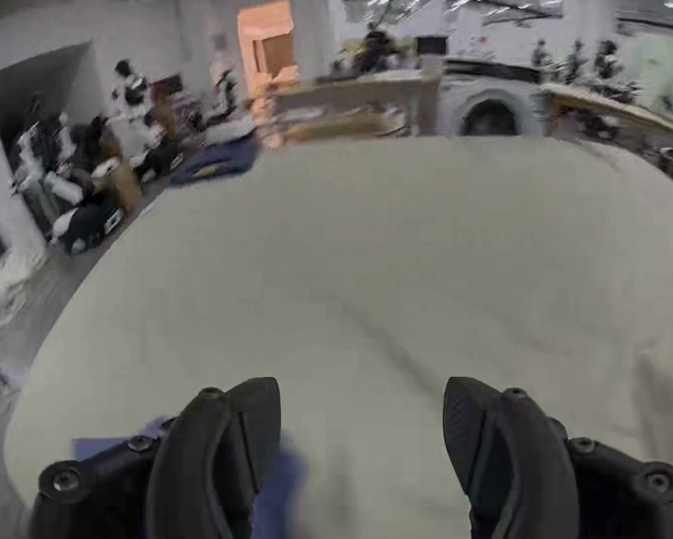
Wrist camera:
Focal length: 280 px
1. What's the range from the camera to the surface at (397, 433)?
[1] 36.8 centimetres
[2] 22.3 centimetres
2
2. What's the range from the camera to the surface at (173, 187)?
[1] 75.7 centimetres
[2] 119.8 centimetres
1
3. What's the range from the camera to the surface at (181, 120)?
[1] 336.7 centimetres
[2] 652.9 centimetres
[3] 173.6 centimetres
1
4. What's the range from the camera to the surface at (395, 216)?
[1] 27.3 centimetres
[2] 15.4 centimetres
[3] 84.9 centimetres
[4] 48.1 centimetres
4
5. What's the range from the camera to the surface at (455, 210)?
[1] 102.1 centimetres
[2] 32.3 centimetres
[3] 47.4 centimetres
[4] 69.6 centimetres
3
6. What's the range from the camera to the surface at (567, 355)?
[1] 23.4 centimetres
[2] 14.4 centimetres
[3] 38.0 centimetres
1
